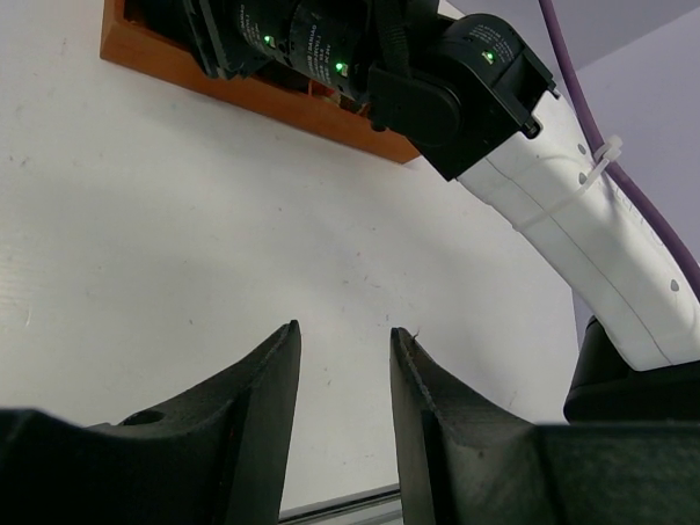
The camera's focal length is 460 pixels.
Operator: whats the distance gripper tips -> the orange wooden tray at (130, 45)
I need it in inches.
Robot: about 13.2 inches
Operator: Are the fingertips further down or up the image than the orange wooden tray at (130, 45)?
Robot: down
